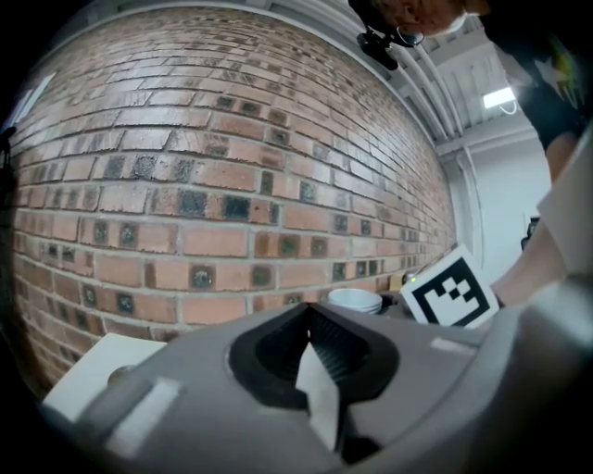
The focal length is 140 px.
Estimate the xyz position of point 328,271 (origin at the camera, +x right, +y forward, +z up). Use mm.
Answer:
(62, 304, -81)

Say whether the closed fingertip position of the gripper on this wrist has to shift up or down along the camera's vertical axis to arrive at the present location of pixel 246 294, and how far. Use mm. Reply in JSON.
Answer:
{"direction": "down", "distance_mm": 49}

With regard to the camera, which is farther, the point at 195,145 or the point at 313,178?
the point at 313,178

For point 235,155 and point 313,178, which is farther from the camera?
point 313,178

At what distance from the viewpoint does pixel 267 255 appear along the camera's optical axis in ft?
0.804

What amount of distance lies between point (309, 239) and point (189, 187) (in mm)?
242

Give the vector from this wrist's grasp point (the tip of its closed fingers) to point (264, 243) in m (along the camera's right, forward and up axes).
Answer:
(-0.073, 0.134, 0.039)

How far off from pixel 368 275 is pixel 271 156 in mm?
388

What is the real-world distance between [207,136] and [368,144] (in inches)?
19.39

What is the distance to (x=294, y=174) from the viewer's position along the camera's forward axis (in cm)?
27.9

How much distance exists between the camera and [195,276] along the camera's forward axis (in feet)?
0.613

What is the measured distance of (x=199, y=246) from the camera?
0.634 feet

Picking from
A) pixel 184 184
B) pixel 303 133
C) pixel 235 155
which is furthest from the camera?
pixel 303 133

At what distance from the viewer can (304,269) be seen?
277 mm

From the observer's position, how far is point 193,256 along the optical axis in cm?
18.7

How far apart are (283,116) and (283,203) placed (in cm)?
22.5

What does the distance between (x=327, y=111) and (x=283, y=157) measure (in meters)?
0.261

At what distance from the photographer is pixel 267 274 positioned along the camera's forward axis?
0.795 feet

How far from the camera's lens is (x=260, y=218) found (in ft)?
0.797

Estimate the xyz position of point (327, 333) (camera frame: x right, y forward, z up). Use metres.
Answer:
(0.018, 0.081, -0.065)

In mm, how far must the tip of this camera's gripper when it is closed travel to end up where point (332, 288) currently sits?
218

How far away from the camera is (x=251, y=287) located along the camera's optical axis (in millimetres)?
228

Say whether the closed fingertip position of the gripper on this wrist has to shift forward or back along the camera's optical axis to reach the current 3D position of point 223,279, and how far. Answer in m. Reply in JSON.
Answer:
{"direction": "forward", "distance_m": 0.097}

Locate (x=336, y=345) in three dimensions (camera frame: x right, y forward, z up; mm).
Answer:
(22, 72, -68)

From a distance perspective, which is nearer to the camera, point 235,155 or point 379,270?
point 235,155

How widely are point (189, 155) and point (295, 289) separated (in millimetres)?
316

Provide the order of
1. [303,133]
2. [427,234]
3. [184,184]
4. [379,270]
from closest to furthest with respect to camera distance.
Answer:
1. [184,184]
2. [303,133]
3. [379,270]
4. [427,234]
